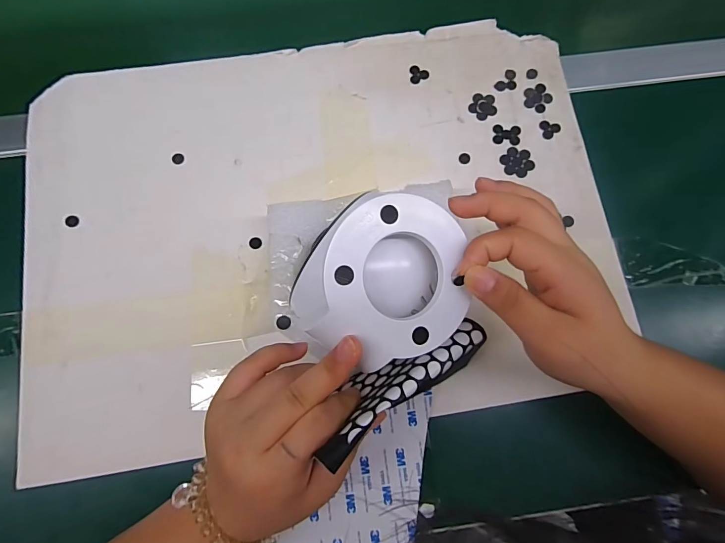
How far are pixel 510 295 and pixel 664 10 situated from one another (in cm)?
186.3

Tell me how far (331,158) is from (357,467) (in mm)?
258

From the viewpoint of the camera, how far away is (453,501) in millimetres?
290

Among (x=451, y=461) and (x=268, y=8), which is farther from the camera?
(x=268, y=8)

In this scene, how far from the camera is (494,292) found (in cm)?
20.1

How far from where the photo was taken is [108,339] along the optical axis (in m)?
0.320

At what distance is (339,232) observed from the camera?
19.3cm

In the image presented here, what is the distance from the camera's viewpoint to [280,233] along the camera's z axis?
11.78 inches

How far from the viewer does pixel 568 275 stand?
0.627 ft

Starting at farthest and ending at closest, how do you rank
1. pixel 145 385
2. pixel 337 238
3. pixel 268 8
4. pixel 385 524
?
pixel 268 8 > pixel 145 385 > pixel 385 524 > pixel 337 238

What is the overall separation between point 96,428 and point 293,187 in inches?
9.66

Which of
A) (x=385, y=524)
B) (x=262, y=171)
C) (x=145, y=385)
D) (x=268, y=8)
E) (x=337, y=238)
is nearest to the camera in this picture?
(x=337, y=238)

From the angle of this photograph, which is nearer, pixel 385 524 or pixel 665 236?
pixel 385 524

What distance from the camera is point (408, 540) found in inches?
11.06

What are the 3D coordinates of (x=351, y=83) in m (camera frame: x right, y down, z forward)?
(-0.009, -0.177, 0.366)

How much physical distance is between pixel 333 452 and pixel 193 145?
0.298 m

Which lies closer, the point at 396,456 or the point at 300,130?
the point at 396,456

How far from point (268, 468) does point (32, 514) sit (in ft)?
0.818

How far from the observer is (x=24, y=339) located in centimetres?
32.7

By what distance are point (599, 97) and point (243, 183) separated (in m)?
0.338

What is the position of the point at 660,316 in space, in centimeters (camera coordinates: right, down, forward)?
(25.0, 3.8, 31.1)

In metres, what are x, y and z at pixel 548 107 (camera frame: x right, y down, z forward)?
(0.174, -0.154, 0.354)

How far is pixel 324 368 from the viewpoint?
7.79 inches
